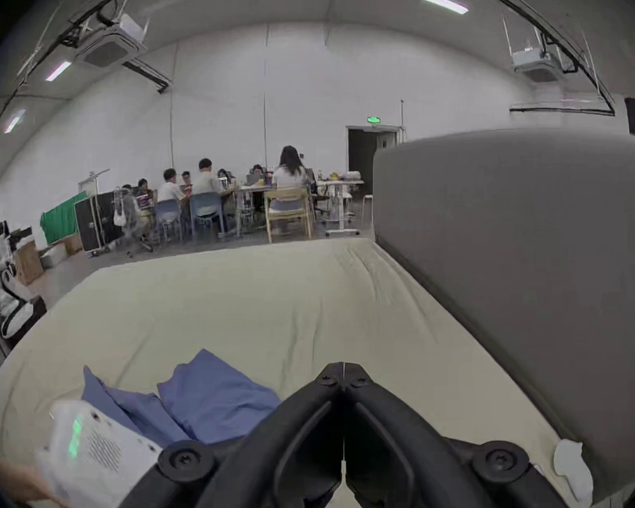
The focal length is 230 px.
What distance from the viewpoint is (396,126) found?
5.436m

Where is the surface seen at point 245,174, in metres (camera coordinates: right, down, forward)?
(-1.836, -2.011, 5.495)

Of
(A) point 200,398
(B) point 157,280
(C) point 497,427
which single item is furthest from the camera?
(B) point 157,280

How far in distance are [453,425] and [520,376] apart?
193 millimetres

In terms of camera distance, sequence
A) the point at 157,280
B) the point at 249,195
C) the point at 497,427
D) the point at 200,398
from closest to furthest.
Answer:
the point at 497,427 < the point at 200,398 < the point at 157,280 < the point at 249,195

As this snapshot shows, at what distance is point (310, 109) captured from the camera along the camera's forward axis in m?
5.125

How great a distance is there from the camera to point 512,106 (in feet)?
16.621

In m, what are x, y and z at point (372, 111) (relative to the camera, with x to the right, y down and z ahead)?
(1.347, -3.802, 5.262)

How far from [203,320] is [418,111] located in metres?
7.081

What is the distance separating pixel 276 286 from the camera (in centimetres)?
81.7

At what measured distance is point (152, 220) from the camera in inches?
131.10

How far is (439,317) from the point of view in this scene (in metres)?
0.559

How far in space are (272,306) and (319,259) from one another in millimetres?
403

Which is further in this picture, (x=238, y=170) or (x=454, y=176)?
(x=238, y=170)

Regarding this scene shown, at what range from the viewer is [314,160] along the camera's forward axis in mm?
5583

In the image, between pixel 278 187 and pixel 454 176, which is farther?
pixel 278 187

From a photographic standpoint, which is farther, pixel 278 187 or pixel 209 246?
pixel 209 246

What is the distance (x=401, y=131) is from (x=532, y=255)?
21.350 ft

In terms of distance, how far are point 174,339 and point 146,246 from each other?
3807mm

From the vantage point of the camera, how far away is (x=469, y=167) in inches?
17.38

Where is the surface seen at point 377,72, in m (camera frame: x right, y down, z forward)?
(1.443, -4.965, 4.861)

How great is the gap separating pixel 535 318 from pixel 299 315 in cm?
57.9

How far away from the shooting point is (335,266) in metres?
0.951
